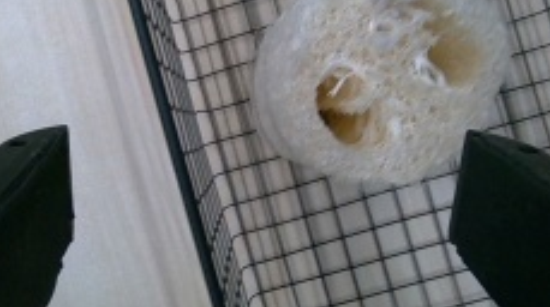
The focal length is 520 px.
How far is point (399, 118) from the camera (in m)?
0.14
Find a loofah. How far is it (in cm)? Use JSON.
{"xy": [380, 70], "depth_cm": 13.4}
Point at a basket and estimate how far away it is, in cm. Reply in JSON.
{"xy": [183, 178], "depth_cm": 13.8}
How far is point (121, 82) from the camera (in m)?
0.22
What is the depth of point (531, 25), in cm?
20.8
